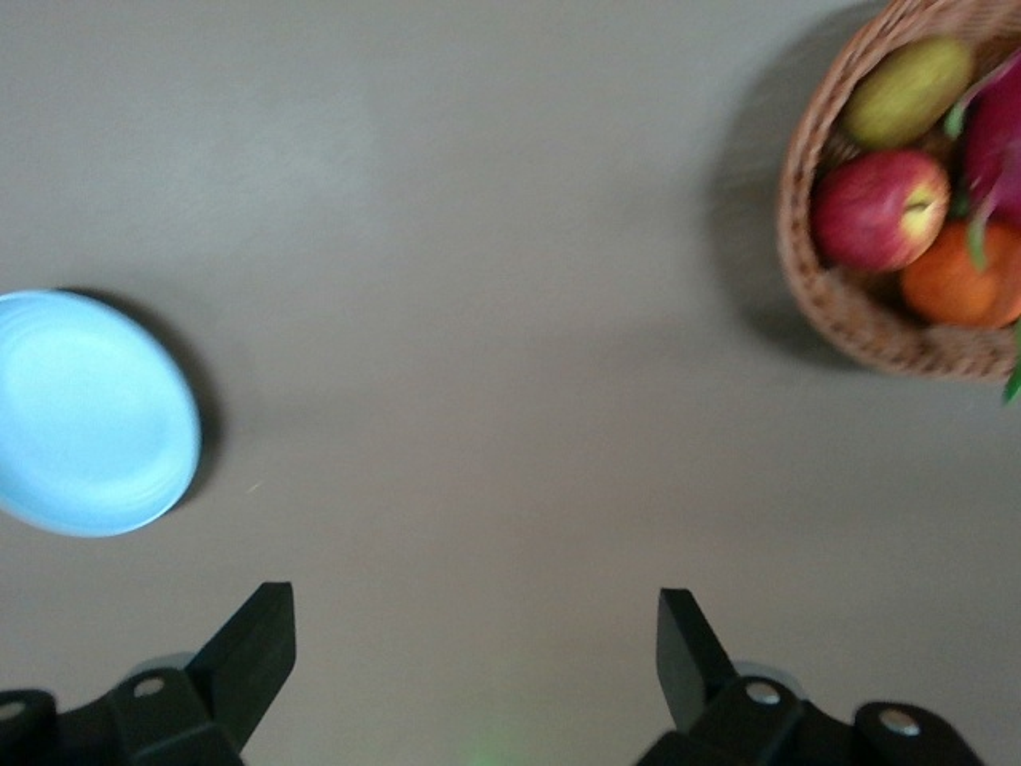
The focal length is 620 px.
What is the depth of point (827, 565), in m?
0.525
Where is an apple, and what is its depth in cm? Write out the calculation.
Pixel: (881, 209)
Endpoints: (811, 211), (946, 211)
Size in the image = 946 - 811 = 135 px
True size ≈ 7.7 cm
Distance = focal length · true size / size in the image = 620 · 7.7 / 135 = 35.4 cm
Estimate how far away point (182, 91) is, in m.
0.415
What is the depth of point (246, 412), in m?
0.490
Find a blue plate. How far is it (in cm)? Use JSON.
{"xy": [88, 412], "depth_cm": 48.5}
